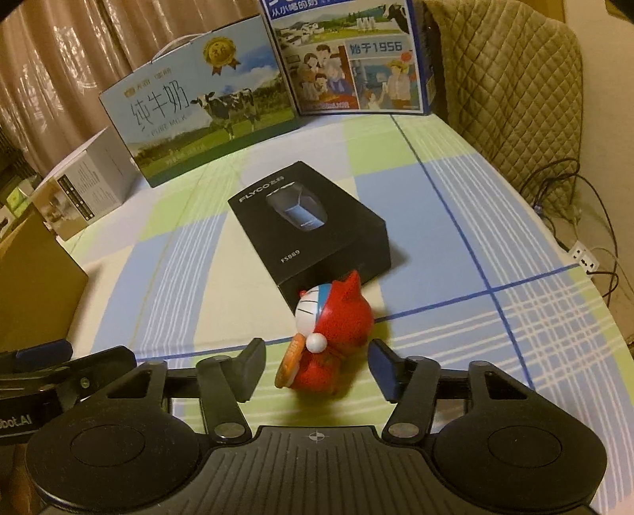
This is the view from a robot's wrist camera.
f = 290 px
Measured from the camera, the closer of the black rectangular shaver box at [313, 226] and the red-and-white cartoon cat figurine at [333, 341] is the red-and-white cartoon cat figurine.
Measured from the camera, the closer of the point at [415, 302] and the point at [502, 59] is the point at [415, 302].
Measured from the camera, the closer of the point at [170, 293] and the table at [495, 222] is the table at [495, 222].
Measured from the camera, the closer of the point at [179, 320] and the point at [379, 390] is the point at [379, 390].
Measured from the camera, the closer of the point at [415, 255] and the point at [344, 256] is the point at [344, 256].
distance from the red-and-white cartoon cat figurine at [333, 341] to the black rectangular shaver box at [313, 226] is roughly 8 cm
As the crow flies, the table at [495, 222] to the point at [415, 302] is 11 cm.
